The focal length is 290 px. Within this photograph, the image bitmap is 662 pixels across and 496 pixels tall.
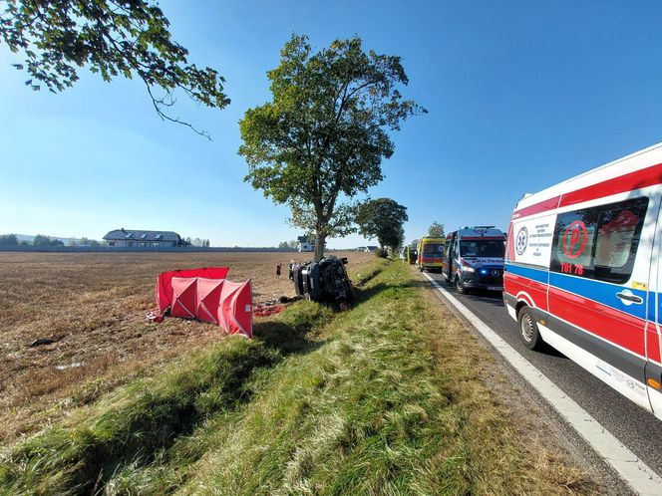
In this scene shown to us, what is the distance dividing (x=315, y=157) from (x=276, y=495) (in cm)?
1381

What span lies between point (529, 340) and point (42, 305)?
15.4 meters

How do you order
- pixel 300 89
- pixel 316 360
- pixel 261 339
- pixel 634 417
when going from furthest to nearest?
pixel 300 89 > pixel 261 339 > pixel 316 360 > pixel 634 417

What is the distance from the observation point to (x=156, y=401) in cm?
402

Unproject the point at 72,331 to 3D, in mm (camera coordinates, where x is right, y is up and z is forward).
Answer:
(-6869, -2210, 7668)

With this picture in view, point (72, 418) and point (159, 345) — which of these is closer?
point (72, 418)

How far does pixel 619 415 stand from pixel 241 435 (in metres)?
4.01

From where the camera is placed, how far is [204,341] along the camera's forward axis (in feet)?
22.9

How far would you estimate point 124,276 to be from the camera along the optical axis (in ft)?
69.5

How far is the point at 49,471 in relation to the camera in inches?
113

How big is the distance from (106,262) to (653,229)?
46190 millimetres

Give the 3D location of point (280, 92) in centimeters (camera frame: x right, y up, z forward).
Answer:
(-246, 761, 1409)

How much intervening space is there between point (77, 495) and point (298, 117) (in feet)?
46.6

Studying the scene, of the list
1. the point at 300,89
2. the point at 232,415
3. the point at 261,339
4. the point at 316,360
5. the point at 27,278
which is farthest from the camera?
the point at 27,278

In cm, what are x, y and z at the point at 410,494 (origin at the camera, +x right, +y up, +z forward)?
(54, -169, 198)

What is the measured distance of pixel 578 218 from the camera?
3676 millimetres

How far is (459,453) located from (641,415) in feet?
7.22

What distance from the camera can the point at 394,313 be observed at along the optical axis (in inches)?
285

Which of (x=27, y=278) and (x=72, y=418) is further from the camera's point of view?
(x=27, y=278)

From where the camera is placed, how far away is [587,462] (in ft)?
7.29

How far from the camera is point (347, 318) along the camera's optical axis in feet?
29.3

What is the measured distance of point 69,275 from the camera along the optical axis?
20.9 metres

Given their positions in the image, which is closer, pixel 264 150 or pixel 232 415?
pixel 232 415
